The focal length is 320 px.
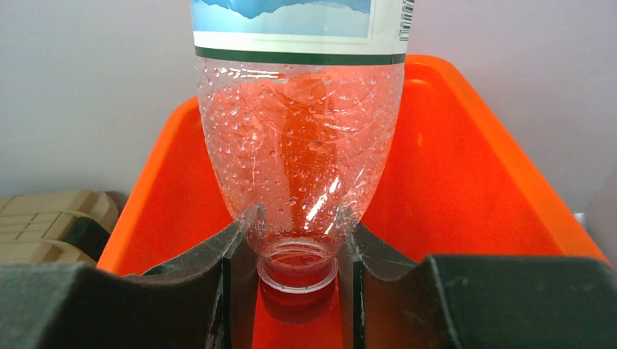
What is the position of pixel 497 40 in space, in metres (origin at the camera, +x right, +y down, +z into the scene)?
(0.221, -0.160, 0.377)

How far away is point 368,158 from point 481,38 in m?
0.37

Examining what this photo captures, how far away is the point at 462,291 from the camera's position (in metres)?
0.03

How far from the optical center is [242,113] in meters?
0.08

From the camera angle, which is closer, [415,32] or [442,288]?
[442,288]

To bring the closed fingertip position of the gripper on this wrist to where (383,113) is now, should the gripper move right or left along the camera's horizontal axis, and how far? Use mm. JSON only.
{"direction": "right", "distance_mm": 26}

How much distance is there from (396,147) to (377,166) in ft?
1.04

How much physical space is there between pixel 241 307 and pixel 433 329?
7.3 centimetres

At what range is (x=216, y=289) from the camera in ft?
0.25

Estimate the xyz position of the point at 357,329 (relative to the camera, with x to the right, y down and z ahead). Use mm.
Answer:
(12, 43, 86)

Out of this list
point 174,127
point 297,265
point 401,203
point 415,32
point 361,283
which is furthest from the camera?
point 401,203

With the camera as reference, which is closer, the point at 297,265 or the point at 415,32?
the point at 297,265

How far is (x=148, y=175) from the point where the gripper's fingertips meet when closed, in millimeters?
184

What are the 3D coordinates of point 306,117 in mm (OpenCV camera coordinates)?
(-2, -14, 80)

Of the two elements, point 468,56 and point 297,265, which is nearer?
point 297,265

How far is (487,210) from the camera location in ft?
0.79

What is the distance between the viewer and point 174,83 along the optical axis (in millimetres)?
432

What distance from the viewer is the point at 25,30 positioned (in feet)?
1.29

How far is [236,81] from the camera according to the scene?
7.9 cm

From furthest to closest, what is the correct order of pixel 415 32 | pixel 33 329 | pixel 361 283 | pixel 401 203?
pixel 401 203
pixel 415 32
pixel 361 283
pixel 33 329

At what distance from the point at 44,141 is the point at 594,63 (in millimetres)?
808

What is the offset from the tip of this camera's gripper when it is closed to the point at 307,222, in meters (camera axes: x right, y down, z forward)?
(0.004, -0.004, -0.055)

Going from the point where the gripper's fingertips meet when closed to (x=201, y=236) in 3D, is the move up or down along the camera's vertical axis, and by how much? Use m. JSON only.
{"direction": "down", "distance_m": 0.044}

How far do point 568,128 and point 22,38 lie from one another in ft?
2.48

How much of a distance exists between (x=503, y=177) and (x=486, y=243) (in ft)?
0.20

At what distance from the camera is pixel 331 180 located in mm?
90

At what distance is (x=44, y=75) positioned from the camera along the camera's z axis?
433 mm
